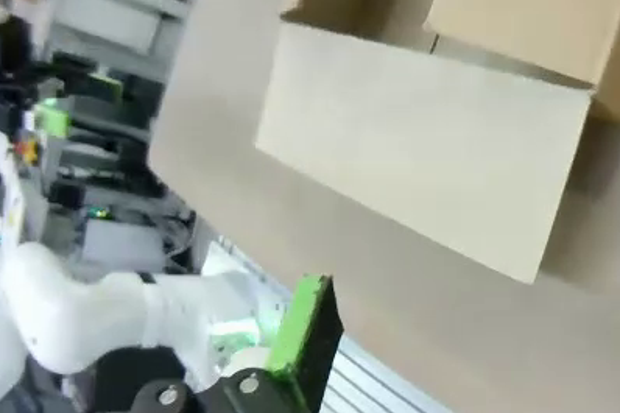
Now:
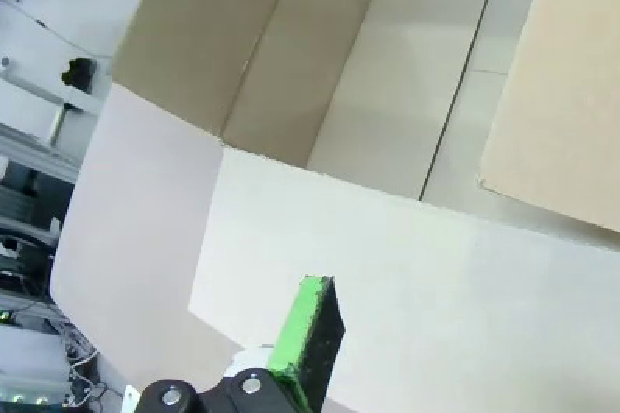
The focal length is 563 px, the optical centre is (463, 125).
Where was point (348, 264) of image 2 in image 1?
[362, 93]
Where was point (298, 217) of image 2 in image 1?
[332, 63]
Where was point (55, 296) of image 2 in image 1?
[153, 166]
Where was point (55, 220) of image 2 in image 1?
[150, 119]
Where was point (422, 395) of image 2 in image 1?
[403, 182]
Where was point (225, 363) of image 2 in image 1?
[286, 193]
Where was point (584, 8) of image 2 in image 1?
out of view
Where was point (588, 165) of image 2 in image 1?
[501, 11]
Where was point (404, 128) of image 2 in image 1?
[422, 3]
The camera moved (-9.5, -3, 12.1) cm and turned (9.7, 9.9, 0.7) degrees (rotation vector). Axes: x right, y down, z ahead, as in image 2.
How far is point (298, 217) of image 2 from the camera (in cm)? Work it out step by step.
Match in image 1: (332, 63)
Lens distortion: too large to triangulate
Depth ≈ 34.8 cm
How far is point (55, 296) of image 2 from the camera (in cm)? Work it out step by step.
Match in image 1: (153, 166)
Lens distortion: too large to triangulate
Depth ≈ 59.7 cm
